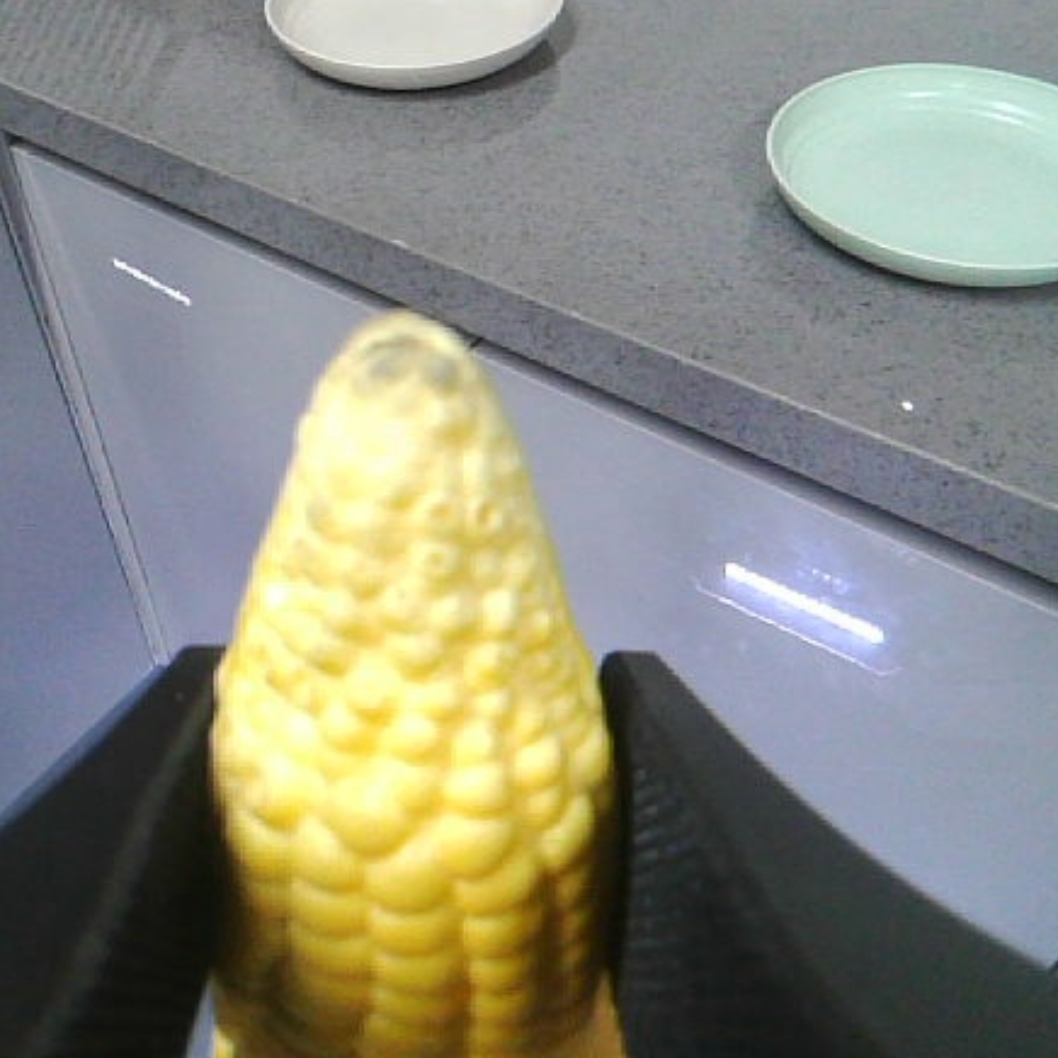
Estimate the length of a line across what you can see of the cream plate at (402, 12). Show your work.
Physical size: about 19.5 cm
Edges: (265, 12), (559, 12)
Size in the image = 559 - 265 = 294 px
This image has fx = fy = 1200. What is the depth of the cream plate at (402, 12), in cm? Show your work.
Distance from the camera = focal length * physical size / size in the image = 1200 * 19.5 / 294 = 79.6 cm
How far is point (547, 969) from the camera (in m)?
0.099
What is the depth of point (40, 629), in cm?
114.2
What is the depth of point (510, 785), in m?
0.093
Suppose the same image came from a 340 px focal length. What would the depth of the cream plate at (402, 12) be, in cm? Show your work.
Distance from the camera = focal length * physical size / size in the image = 340 * 19.5 / 294 = 22.6 cm
